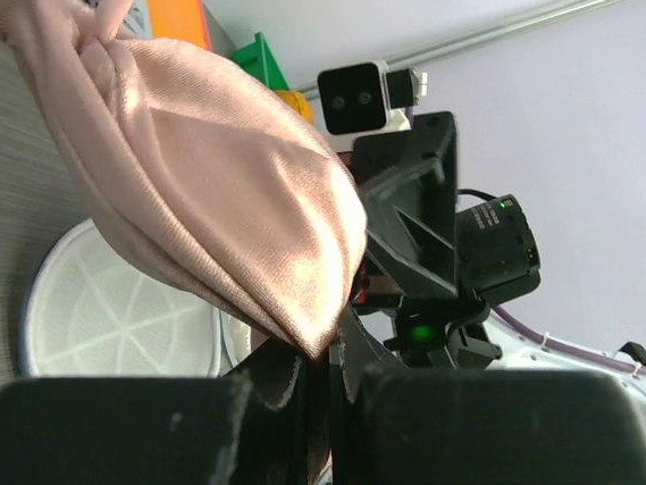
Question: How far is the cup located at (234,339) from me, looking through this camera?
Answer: 0.411 m

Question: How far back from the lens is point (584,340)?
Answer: 0.795 m

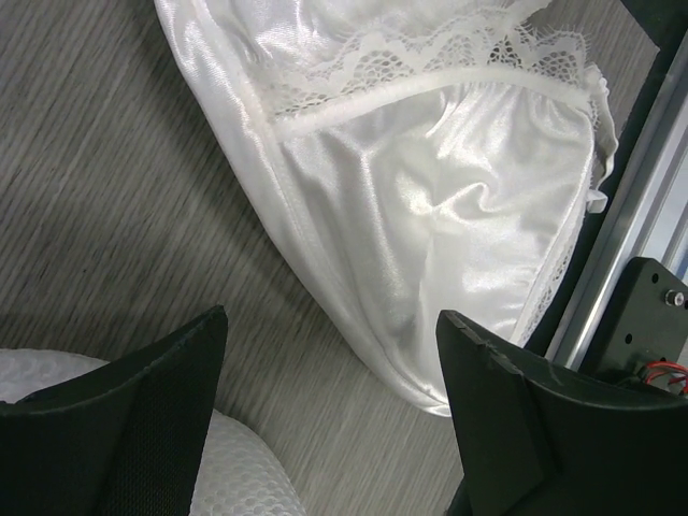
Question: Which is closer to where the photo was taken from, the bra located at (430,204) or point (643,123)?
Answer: the bra located at (430,204)

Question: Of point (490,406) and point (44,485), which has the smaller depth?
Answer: point (44,485)

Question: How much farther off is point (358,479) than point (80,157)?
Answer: 0.059 m

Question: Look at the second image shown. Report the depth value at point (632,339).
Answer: 0.251 m

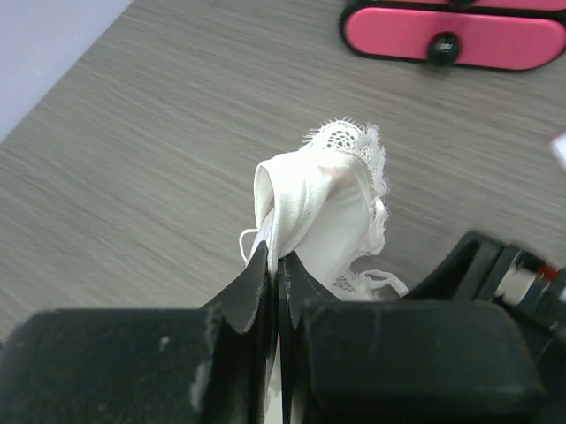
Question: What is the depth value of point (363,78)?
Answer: 0.346 m

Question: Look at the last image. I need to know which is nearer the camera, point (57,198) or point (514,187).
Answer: point (514,187)

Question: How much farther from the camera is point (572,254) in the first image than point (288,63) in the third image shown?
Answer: 0.451 m

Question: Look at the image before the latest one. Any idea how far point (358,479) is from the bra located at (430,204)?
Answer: 0.134 m

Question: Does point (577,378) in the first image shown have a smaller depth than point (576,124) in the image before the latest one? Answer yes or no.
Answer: yes

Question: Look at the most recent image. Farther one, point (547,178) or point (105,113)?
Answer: point (105,113)

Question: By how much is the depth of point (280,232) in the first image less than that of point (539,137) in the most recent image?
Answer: 0.182 m

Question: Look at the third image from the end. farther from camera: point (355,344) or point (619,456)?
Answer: point (355,344)

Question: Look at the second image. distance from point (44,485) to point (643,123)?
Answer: 0.336 m

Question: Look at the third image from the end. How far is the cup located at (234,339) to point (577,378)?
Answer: 0.399 m

